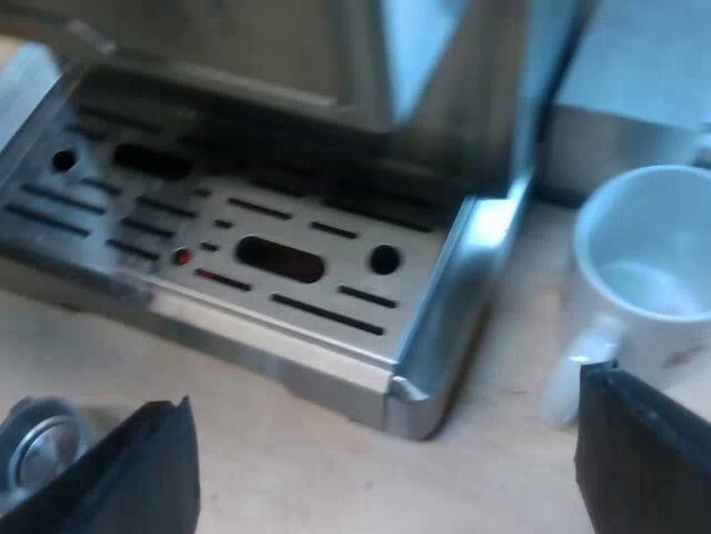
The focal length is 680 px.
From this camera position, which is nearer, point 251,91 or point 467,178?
point 251,91

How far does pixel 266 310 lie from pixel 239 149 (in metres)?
0.113

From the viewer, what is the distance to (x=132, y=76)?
427 millimetres

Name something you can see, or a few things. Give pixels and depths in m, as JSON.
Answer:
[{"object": "white mug", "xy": [644, 267], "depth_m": 0.380}, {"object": "metal holder", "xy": [39, 445], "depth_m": 0.384}]

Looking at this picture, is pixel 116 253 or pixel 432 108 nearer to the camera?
pixel 432 108

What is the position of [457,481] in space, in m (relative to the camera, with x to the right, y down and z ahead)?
(0.048, 0.107, 0.360)

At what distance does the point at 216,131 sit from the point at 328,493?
227 millimetres

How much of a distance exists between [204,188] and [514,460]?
0.768ft

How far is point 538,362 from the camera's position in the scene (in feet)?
1.261

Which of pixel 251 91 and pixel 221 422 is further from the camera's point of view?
pixel 221 422

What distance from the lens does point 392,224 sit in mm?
373

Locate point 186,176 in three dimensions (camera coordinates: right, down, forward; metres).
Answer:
(-0.108, -0.062, 0.412)

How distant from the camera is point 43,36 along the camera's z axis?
208 millimetres

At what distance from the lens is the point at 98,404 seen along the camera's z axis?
41.1 cm

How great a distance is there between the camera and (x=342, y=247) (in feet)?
1.216

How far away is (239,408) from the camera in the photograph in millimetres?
397

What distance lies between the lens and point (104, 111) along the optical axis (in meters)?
0.445

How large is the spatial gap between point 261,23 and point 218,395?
27.8 centimetres
